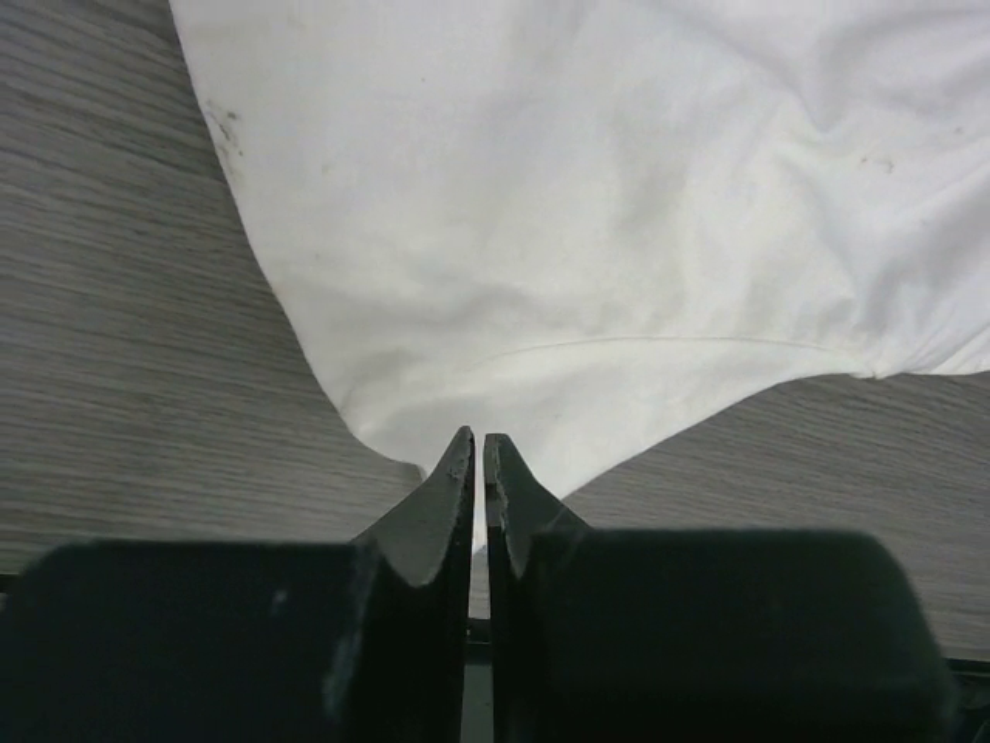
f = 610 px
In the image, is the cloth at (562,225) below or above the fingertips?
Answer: above
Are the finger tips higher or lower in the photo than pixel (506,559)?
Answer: higher
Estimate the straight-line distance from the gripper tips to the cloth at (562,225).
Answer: 8.8 cm
